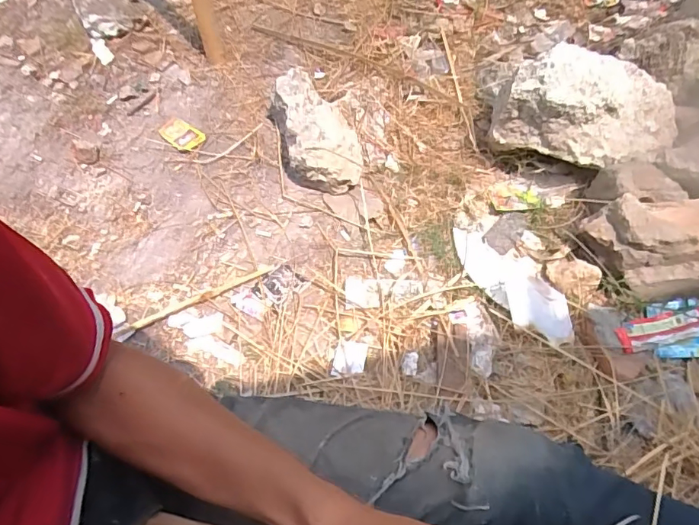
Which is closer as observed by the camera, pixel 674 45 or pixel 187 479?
pixel 187 479

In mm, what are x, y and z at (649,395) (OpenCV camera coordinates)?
(515, 228, 823)

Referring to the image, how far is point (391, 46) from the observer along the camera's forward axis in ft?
4.075

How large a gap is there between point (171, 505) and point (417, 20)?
1307 millimetres

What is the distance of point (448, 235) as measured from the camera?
1007mm

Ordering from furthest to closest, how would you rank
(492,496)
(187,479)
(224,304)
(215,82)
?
(215,82) > (224,304) > (492,496) > (187,479)

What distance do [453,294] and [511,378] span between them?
0.599 feet

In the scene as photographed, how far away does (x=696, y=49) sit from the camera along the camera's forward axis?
1088 mm

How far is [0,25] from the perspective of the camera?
1.204 m

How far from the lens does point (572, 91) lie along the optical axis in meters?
0.926

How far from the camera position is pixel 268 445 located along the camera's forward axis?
1.184 ft

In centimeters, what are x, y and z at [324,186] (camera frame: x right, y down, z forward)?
(-5.5, -16.6, 104.8)

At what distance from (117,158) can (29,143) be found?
0.187 metres

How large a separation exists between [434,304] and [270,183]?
0.446 meters

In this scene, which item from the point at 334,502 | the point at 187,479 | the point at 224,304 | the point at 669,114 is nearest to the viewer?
the point at 334,502

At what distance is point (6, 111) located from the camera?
1078 millimetres

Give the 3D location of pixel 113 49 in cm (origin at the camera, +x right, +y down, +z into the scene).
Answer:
(-59.4, -53.3, 120.5)

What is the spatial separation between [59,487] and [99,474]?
5.7 centimetres

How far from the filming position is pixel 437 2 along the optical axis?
136.9 cm

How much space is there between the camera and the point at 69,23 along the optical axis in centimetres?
120.9

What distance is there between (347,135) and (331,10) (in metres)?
0.489

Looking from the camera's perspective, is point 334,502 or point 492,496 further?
point 492,496

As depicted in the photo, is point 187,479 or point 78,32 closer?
point 187,479
